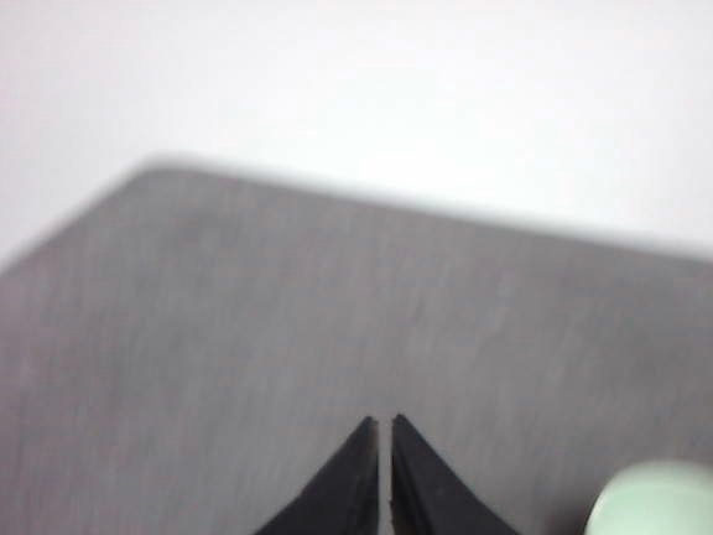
What distance is the green bowl seen at (682,526) from the robot's fingertips? Roughly is fine.
Roughly 262 mm.

